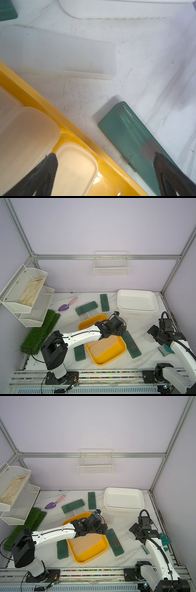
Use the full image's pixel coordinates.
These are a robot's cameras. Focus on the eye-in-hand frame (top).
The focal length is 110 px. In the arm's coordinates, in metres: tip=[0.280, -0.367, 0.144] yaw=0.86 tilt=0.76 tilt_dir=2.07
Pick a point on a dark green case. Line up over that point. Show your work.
Dark green case: pixel (131, 136)
Spot straight below the gripper: (95, 148)
Error right in the picture: about 0.079 m
Error up in the picture: about 0.006 m
Picture right, in the arm's axes = (cos(yaw), sin(yaw)) = (cos(0.86), sin(0.86)) = (0.652, 0.758)
Picture up, in the arm's axes = (-sin(yaw), cos(yaw)) = (-0.758, 0.652)
Move = error right * picture right + error up * picture up = 0.079 * (0.652, 0.758) + 0.006 * (-0.758, 0.652) = (0.047, 0.064) m
Target = tip + move = (0.280, -0.367) + (0.047, 0.064) = (0.327, -0.303) m
Distance to move = sqrt(0.047^2 + 0.064^2) = 0.079 m
Lined up already (within 0.02 m)? 0.079 >= 0.02, so no
